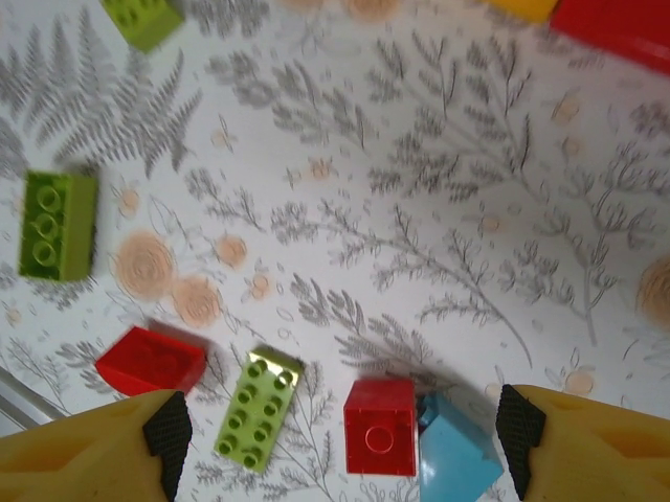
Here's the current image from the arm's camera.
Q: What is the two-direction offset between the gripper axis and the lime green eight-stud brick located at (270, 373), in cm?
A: Left 3.8cm, then down 8.6cm
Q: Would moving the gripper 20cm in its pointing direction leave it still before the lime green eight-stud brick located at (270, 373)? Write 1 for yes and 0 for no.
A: 0
